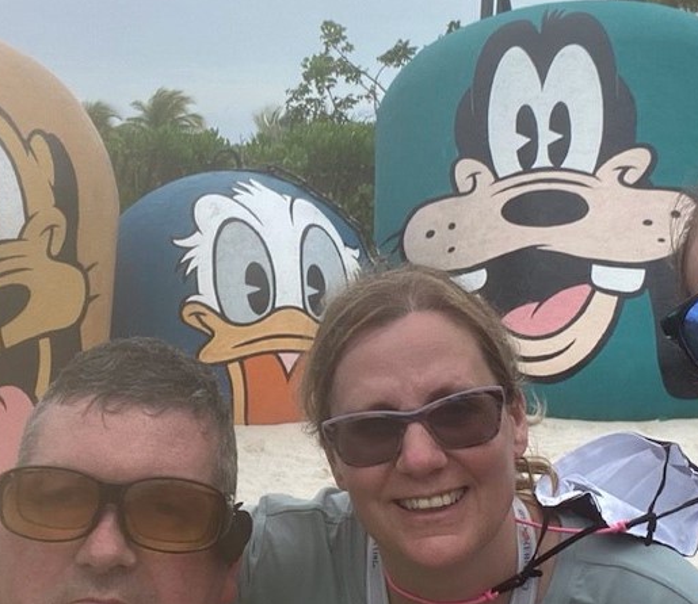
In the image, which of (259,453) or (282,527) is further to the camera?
(259,453)

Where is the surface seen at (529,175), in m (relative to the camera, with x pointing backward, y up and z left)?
(-6.68, 0.84, -1.19)

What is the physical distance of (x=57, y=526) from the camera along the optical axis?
143 centimetres

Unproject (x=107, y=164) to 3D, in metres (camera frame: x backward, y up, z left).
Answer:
(-5.74, 0.77, 1.34)

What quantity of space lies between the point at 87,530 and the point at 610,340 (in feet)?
17.8

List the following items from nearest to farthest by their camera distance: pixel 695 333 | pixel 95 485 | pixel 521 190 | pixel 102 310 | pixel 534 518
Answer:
pixel 695 333 < pixel 95 485 < pixel 534 518 < pixel 102 310 < pixel 521 190

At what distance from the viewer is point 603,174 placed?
655 centimetres

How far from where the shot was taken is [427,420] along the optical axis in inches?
60.8

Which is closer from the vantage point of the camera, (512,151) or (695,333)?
(695,333)

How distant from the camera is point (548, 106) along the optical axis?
21.8 ft

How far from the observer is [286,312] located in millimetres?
6297

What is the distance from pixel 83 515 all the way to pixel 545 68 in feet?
19.0

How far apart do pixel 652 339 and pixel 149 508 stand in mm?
5411

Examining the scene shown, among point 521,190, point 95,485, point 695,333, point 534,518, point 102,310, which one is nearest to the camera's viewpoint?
point 695,333

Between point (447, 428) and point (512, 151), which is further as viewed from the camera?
point (512, 151)

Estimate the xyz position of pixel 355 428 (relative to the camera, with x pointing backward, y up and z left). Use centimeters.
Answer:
(-157, -19, -1)

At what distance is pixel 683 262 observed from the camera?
4.33 ft

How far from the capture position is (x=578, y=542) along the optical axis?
5.38 ft

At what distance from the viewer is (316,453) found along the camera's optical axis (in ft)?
19.8

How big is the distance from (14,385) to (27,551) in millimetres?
4080

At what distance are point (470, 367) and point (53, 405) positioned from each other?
0.63m

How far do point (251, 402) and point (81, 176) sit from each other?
1.71m

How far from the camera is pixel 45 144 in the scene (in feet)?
17.7
